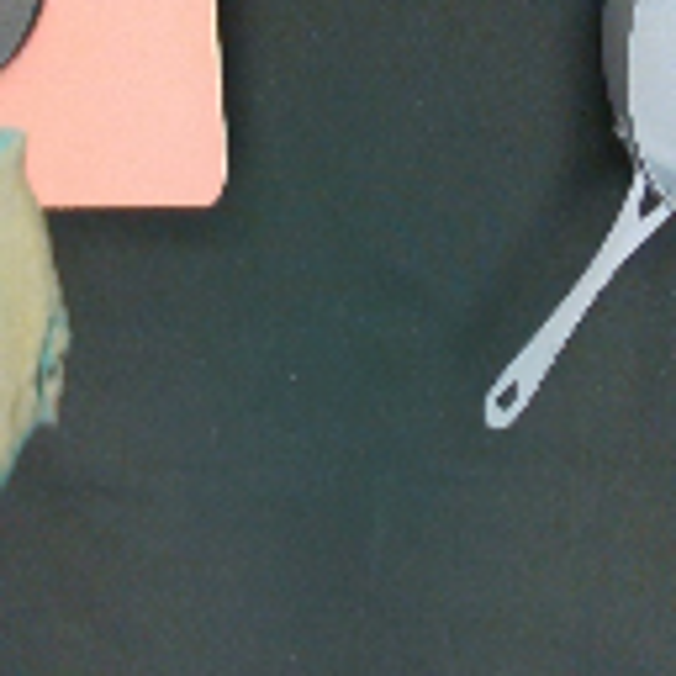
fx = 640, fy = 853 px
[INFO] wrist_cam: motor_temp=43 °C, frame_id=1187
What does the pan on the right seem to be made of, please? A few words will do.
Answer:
Grey metal
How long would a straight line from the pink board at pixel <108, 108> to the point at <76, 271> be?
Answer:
The estimated distance from the point at <76, 271> to the pink board at pixel <108, 108> is 6.4 cm.
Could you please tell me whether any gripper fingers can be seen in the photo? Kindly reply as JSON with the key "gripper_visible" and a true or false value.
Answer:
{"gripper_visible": false}
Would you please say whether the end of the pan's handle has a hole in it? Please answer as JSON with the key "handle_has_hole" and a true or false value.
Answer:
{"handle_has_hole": true}
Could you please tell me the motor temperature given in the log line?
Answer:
The motor temperature in the log line is 43 °C.
